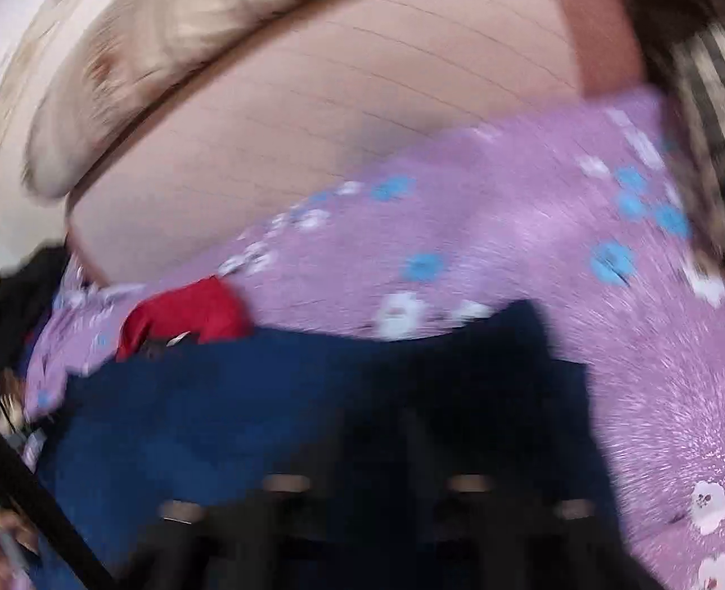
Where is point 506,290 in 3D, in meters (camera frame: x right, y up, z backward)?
(0.062, 0.003, -0.140)

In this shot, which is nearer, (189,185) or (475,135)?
(475,135)

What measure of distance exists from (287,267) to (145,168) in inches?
8.67

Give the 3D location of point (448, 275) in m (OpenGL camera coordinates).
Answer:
(0.040, 0.010, -0.159)

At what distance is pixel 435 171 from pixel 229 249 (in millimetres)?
194

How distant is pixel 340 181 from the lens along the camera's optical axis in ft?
0.948

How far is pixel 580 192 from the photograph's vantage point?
150 mm

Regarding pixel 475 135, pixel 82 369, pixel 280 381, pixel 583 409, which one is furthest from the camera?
pixel 82 369

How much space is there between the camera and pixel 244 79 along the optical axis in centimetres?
23.6

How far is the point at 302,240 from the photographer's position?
0.241 metres

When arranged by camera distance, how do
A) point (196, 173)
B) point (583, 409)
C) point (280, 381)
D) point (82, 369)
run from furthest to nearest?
point (82, 369) → point (196, 173) → point (280, 381) → point (583, 409)

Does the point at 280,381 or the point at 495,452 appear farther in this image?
the point at 280,381

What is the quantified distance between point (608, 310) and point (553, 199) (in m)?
0.072

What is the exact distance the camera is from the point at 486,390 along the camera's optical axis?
10.9 cm

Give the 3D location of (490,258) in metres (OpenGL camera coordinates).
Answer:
(0.059, 0.018, -0.154)

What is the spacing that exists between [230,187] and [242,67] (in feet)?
0.380

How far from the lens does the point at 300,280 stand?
0.213m

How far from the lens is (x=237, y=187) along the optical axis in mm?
302

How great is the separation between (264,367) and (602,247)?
167mm

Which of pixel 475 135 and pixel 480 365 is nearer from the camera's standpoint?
pixel 480 365

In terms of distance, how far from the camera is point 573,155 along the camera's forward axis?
16.9cm

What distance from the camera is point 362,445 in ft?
0.369

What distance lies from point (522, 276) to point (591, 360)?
1.93 inches
